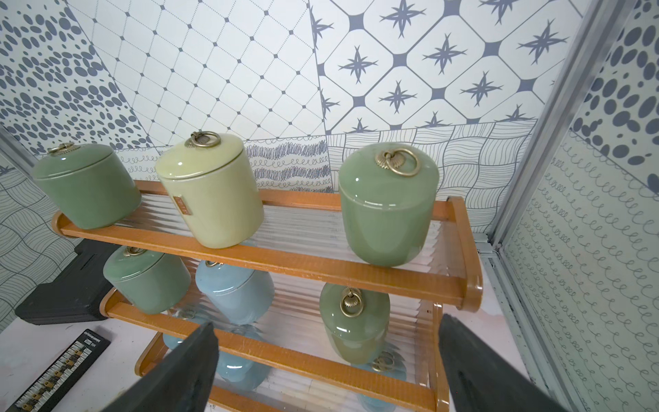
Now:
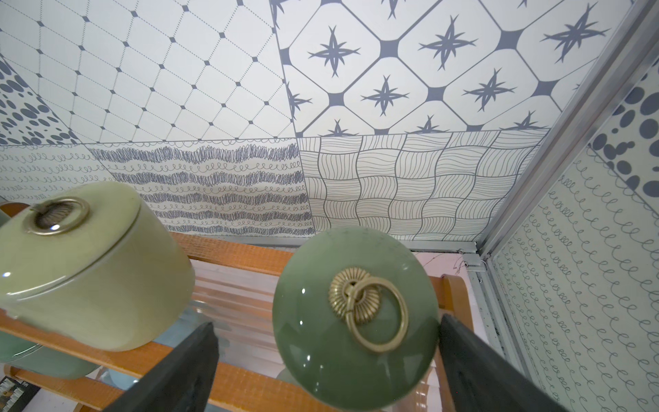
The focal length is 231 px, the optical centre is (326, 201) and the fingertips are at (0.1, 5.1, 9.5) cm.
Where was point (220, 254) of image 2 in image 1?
[280, 197]
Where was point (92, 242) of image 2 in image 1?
[220, 155]
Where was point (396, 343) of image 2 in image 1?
[415, 172]
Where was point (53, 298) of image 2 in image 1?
[192, 186]
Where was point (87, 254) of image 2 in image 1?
[220, 160]
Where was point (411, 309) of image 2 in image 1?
[422, 161]
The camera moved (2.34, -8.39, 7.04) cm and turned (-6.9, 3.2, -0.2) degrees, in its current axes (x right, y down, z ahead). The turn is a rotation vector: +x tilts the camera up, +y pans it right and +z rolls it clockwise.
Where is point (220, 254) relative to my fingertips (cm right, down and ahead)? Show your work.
Match in image 1: (280, 197)
Lens distortion: small
Corrected for the turn = (280, 197) rotated by (6.9, -3.2, 0.2) degrees = (266, 169)
Parallax in y = 169 - 254 = -85 px
Pixels from centre = 169 - 201 = -32 px
Depth = (focal length · move down - pixels from centre · move ahead) / parallax = (231 · (-8.39) - (-32) · 7.04) / (-85) = (-1938.09 - (-225.28)) / (-85) = -1712.81 / (-85) = 20.2 cm
Right of the camera ≈ -9.2 cm
Down from the camera ≈ 4.3 cm
Offset = (right, down, depth) - fingertips = (-9.2, 4.3, 20.2) - (0.1, 5.1, 9.5) = (-9.3, -0.8, 10.7) cm
Is that point where the fingertips would close? no
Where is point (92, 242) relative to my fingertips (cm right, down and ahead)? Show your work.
Match in image 1: (220, 155)
Lens distortion: small
Corrected for the turn = (220, 155) rotated by (6.9, -3.2, 0.2) degrees = (200, 123)
Parallax in y = 123 - 242 = -119 px
Pixels from centre = 123 - 201 = -78 px
Depth = (focal length · move down - pixels from centre · move ahead) / parallax = (231 · (-8.39) - (-78) · 7.04) / (-119) = (-1938.09 - (-549.12)) / (-119) = -1388.97 / (-119) = 11.7 cm
Right of the camera = (x - centre x) · depth / focal length = (92 - 326) · 11.7 / 231 = -11.9 cm
Down from the camera = (y - centre y) · depth / focal length = (242 - 201) · 11.7 / 231 = 2.1 cm
Offset = (right, down, depth) - fingertips = (-11.9, 2.1, 11.7) - (0.1, 5.1, 9.5) = (-12.0, -3.0, 2.2) cm
Is that point where the fingertips would close? no
